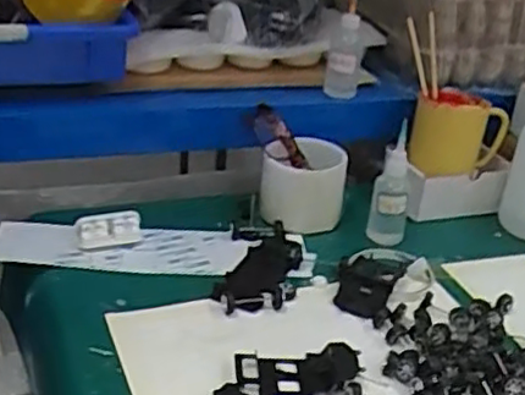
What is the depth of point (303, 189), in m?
0.76
